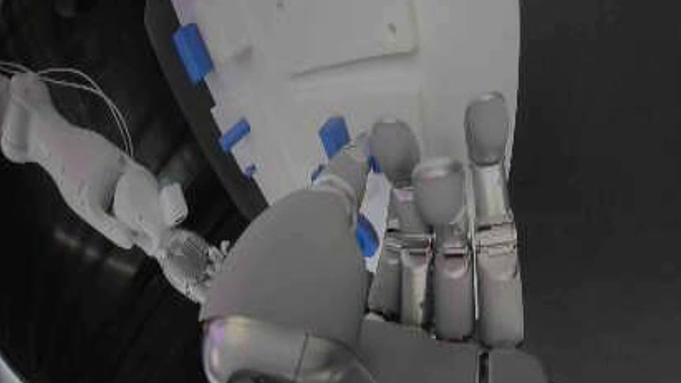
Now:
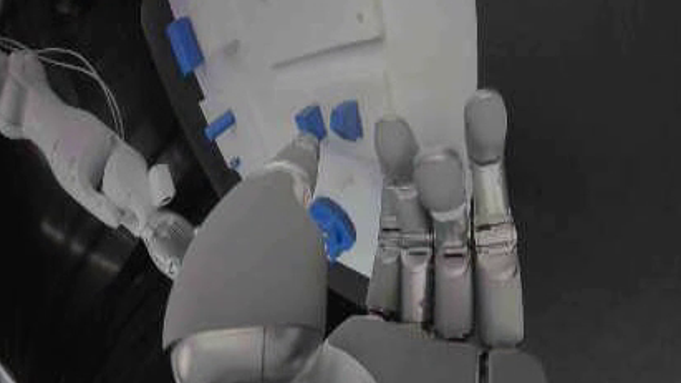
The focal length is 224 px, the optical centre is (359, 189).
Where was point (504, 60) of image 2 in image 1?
[545, 77]
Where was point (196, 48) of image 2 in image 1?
[205, 55]
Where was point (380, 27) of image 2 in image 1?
[415, 39]
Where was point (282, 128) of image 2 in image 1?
[303, 138]
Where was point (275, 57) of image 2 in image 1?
[295, 66]
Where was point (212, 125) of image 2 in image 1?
[227, 134]
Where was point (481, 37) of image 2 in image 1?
[522, 52]
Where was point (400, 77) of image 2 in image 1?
[435, 90]
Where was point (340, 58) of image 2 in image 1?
[368, 69]
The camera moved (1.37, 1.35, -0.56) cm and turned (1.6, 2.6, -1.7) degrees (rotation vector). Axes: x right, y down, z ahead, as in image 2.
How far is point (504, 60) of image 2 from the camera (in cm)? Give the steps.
Match in image 1: (545, 77)
Lens distortion: too large to triangulate
Estimated depth ≈ 9.1 cm
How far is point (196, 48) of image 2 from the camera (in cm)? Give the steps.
Match in image 1: (205, 55)
Lens distortion: too large to triangulate
Estimated depth ≈ 23.1 cm
